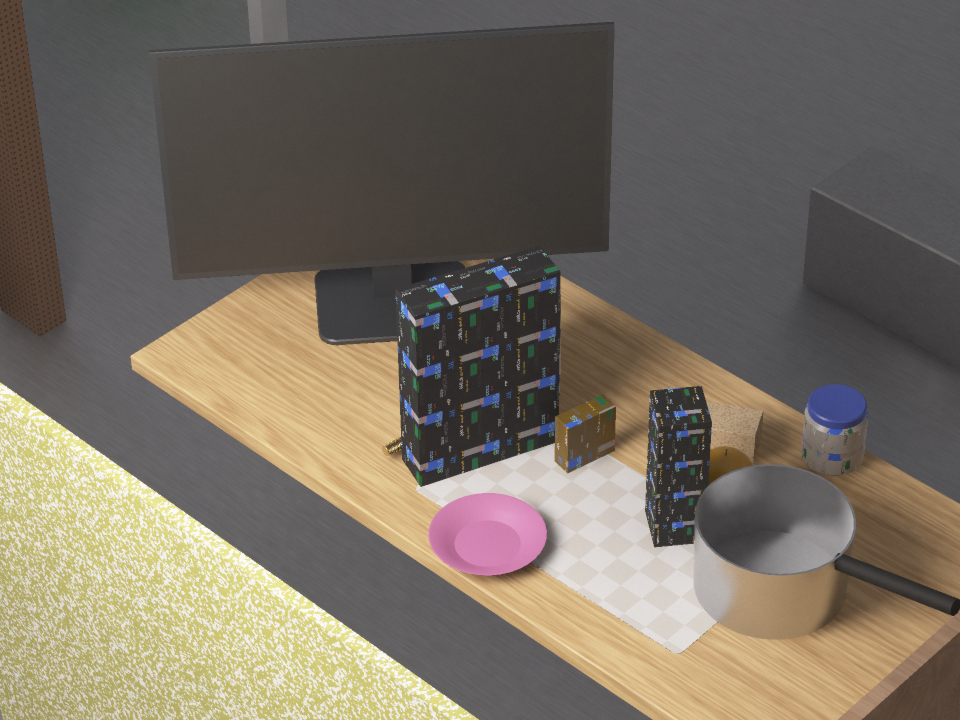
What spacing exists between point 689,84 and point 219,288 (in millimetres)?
1186

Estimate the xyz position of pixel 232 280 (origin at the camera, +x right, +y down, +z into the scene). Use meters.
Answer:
(-0.488, -0.157, 5.327)

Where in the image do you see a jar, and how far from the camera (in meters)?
(834, 430), 3.535 meters

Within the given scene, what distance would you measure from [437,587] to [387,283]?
96.1 centimetres

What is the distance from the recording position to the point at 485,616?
461.7 cm

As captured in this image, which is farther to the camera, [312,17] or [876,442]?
[312,17]

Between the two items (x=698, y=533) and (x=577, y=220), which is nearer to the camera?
(x=698, y=533)

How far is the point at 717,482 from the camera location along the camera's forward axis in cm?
341.3

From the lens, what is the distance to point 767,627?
10.975 feet

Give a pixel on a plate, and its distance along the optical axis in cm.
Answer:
[487, 534], 350.1 cm

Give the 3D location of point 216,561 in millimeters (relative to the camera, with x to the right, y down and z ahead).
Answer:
(-316, 241, 3236)

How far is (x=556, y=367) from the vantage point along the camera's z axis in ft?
11.659

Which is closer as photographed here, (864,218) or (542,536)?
(542,536)

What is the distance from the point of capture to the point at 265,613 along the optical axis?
3.212 meters

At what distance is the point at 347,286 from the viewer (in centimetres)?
388.9

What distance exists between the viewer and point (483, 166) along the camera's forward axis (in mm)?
3725

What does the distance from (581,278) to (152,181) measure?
0.937 meters

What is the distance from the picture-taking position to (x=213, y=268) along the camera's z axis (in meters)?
3.794

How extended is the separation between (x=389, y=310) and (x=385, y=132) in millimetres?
295
